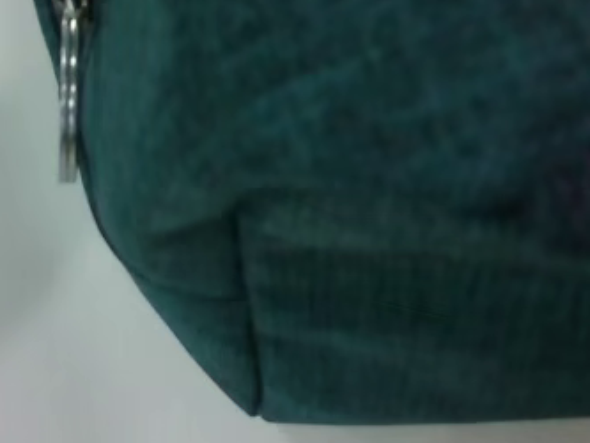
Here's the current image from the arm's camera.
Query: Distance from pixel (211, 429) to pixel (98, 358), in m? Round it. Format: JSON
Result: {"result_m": 0.03}
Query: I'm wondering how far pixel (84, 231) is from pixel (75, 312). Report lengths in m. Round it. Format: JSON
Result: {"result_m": 0.02}
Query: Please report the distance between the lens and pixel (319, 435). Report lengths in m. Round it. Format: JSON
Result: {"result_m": 0.24}
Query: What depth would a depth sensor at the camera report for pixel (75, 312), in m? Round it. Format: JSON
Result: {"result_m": 0.25}
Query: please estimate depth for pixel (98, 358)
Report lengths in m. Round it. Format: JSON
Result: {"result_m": 0.25}
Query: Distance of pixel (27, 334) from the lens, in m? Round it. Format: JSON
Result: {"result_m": 0.25}
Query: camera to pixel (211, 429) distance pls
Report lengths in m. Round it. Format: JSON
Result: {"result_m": 0.24}
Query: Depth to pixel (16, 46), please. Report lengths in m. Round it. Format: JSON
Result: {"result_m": 0.27}
